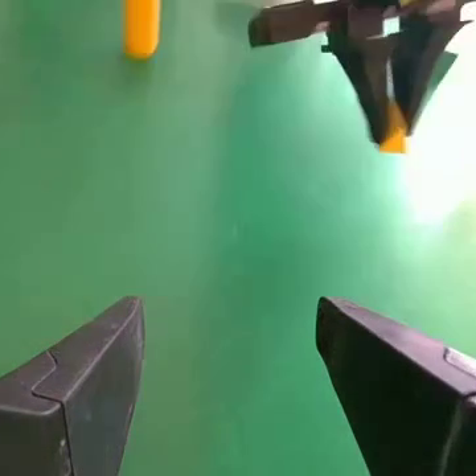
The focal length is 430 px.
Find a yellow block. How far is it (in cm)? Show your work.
Position in the image: (393, 146)
Edges: (393, 101), (393, 152)
Apparent size = 152 − 101 = 51 px
Physical size ≈ 3.6 cm
Depth = focal length × physical size / apparent size = 430 × 3.6 / 51 = 30.4 cm
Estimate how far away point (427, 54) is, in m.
0.28
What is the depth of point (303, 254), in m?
0.30
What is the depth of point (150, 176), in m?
0.33
